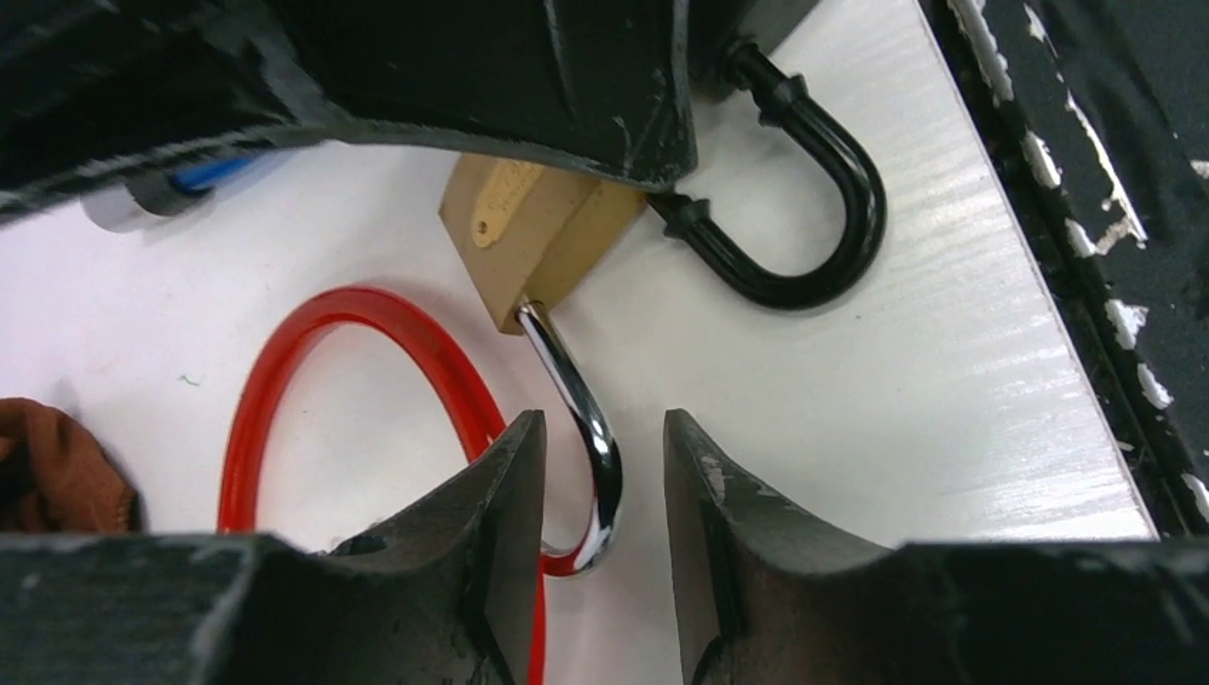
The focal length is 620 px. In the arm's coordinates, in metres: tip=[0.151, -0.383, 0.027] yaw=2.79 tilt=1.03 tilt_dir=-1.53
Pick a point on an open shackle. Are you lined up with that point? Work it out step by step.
Open shackle: at (820, 214)
Spot straight below the gripper: (607, 421)
Error right in the image ~ 0.048 m
Error up in the image ~ 0.047 m
Image right, in the arm's axes = (cos(yaw), sin(yaw)) = (cos(2.79), sin(2.79)) = (-0.939, 0.344)
Image up, in the arm's axes = (-sin(yaw), cos(yaw)) = (-0.344, -0.939)
Move = error right * image right + error up * image up = 0.048 * (-0.939, 0.344) + 0.047 * (-0.344, -0.939) = (-0.061, -0.028) m
Goal = tip + move = (0.151, -0.383) + (-0.061, -0.028) = (0.090, -0.411) m
Distance to move = sqrt((-0.061)**2 + (-0.028)**2) = 0.067 m
Lined up (within 0.02 m)? 0.067 >= 0.02, so no
